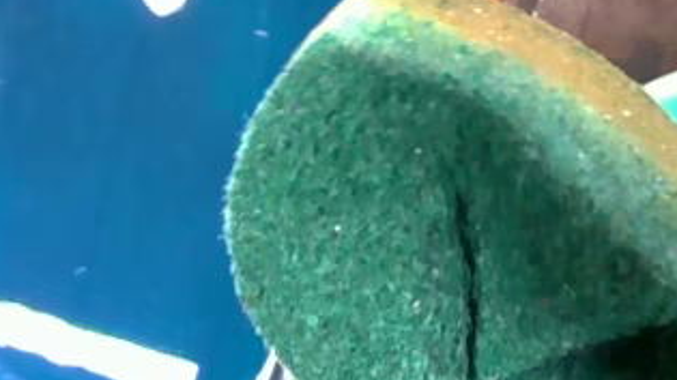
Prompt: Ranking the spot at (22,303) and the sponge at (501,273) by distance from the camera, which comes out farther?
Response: The spot at (22,303)

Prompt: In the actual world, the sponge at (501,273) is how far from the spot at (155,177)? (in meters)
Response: 0.208 meters

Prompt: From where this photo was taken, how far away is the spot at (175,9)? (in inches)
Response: 9.7 inches

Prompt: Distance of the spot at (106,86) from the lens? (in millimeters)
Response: 256 millimeters

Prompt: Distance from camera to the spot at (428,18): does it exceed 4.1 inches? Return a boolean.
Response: False

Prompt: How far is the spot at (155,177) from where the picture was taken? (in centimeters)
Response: 26.3 centimeters

